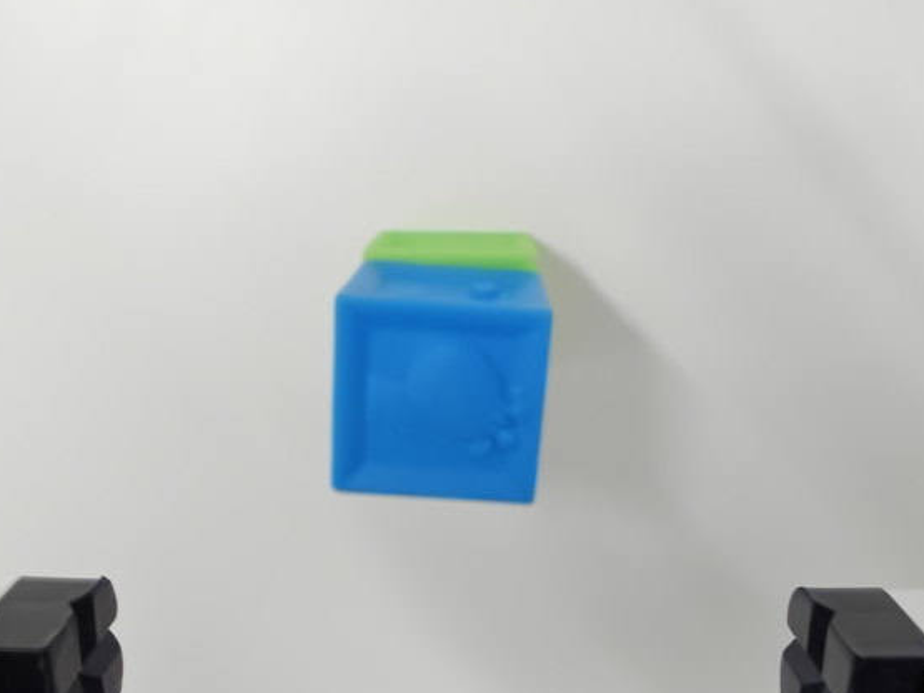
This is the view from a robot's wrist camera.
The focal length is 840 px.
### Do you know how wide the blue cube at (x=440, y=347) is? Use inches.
To fit around the blue cube at (x=440, y=347), the fingers should spread 2.1 inches.

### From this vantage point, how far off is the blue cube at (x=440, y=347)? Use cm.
The blue cube at (x=440, y=347) has a depth from the camera of 21.1 centimeters.

